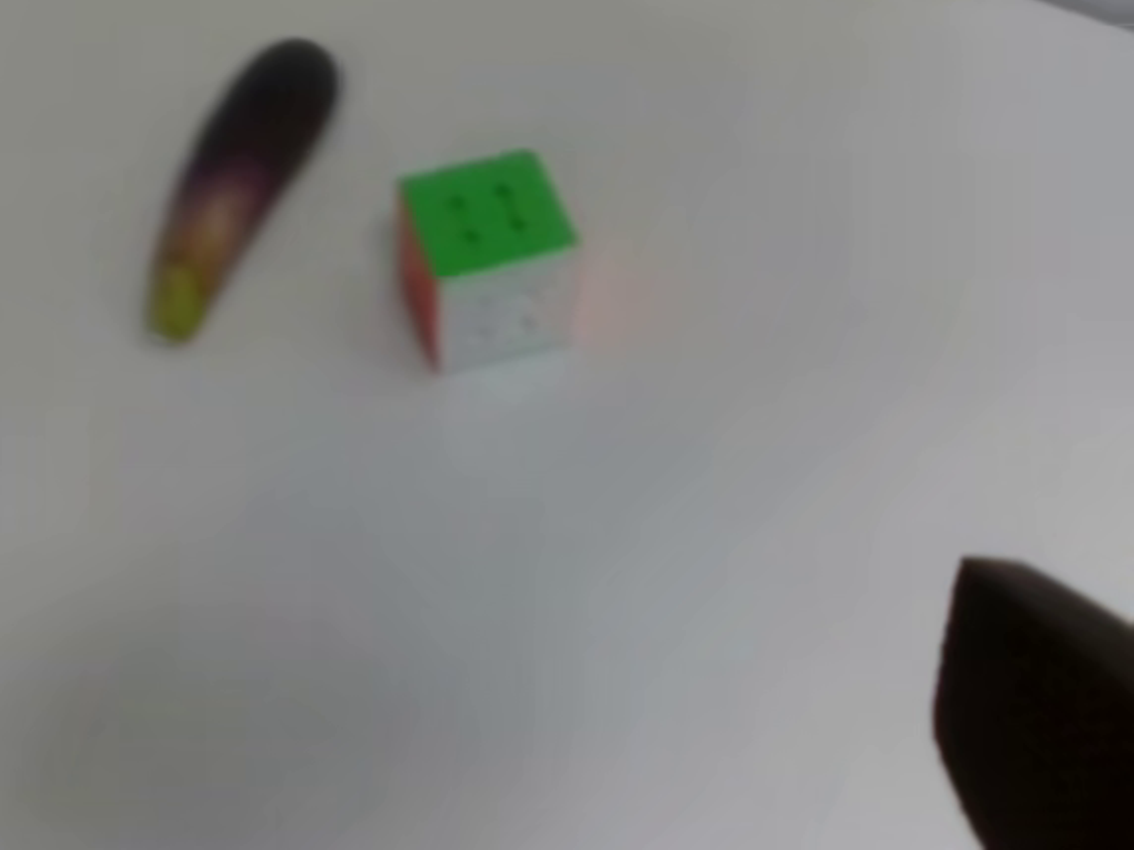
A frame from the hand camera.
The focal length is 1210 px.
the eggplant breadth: 3.6 cm
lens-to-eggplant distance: 46.8 cm
